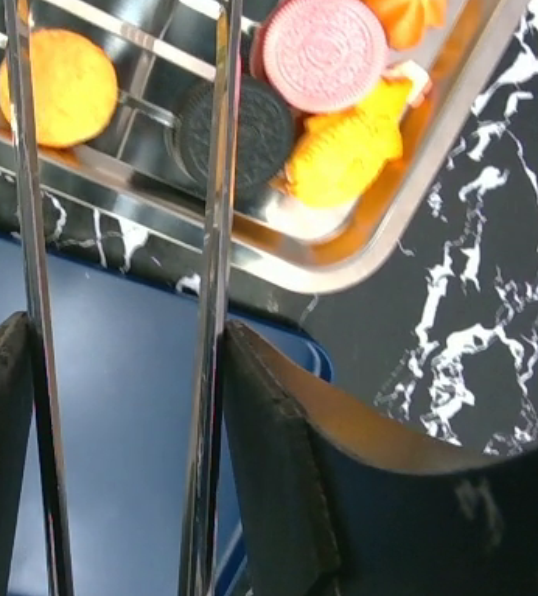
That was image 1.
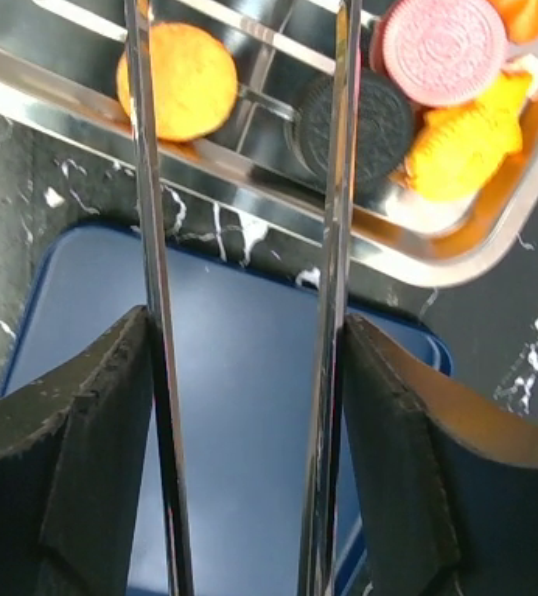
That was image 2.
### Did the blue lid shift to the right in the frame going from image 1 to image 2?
yes

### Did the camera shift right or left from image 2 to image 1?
right

